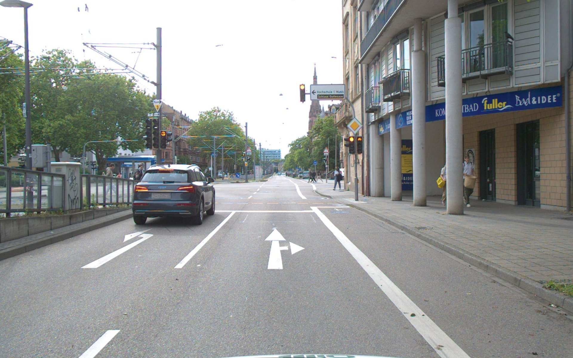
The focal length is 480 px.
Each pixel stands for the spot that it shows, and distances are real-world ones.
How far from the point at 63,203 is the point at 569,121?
14681 mm

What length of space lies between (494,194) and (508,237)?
12.2 m

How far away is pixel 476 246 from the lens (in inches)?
354

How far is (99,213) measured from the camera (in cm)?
1374

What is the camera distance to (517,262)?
24.4 ft

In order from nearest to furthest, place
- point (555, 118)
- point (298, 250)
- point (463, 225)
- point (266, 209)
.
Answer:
point (298, 250), point (463, 225), point (555, 118), point (266, 209)

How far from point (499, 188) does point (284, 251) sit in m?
13.8

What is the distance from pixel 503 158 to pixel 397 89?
5.03 metres

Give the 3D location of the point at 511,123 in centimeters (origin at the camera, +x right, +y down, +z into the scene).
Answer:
(859, -197, 1875)

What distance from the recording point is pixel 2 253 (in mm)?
8050

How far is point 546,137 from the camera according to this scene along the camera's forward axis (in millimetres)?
16343

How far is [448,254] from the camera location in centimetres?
884

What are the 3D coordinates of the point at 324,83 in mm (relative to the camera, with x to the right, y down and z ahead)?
(1657, -4392, 24089)

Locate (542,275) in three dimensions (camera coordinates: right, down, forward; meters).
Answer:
(3.44, 1.30, 6.60)

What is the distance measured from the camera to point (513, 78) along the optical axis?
15.9 m

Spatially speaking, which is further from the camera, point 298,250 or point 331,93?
point 331,93

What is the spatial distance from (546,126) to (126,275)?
14.7 meters

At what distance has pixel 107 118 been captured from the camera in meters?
79.5

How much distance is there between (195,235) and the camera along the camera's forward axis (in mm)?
11366

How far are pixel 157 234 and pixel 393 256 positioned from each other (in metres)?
5.74

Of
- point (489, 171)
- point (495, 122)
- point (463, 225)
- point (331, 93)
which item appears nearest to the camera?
point (463, 225)

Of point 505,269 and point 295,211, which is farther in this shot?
point 295,211
